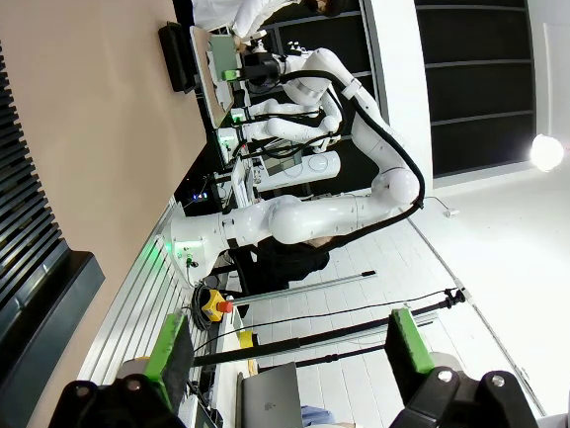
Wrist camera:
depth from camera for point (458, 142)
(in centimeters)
Approximately 507.0 cm.
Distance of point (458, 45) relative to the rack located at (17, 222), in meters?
Approximately 5.582 m.
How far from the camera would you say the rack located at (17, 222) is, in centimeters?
Approximately 21.8 cm.
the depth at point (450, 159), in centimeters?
Approximately 519.6 cm.
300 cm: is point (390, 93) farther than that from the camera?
Yes.
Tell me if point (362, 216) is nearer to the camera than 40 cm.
No.
